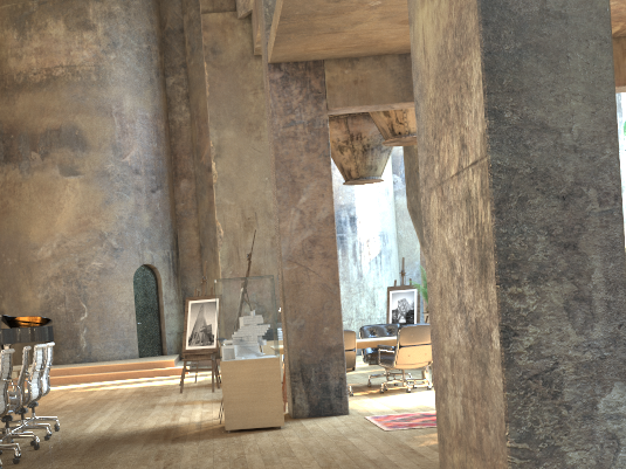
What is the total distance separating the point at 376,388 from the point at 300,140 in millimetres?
4569

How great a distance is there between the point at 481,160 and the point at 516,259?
367 mm

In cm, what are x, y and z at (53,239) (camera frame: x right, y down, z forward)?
(-618, 9, 2421)

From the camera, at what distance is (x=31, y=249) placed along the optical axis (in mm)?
24280

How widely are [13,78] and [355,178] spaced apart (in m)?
9.26

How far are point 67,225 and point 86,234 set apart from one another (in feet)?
1.62

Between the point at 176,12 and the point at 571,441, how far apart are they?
2460 cm

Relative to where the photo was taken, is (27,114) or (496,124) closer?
(496,124)

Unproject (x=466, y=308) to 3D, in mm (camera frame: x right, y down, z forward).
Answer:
(581, 284, 3979)

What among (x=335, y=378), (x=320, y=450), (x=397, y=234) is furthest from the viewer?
(x=397, y=234)

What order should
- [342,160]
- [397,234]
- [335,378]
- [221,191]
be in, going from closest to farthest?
[335,378]
[221,191]
[342,160]
[397,234]

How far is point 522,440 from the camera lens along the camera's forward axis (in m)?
3.52

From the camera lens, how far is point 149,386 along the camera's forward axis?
60.9 ft

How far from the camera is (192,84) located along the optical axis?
26433 millimetres

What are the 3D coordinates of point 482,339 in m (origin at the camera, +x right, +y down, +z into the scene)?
(0.61, 0.38, 3.77)

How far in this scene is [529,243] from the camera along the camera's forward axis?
3577 mm

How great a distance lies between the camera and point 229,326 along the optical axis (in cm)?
5193

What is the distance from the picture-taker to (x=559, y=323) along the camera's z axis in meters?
3.57

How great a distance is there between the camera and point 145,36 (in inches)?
1019

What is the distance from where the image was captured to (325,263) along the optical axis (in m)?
11.3

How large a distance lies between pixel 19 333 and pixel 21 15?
769 centimetres

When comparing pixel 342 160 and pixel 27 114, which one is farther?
pixel 27 114

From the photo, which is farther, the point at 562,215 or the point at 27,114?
the point at 27,114
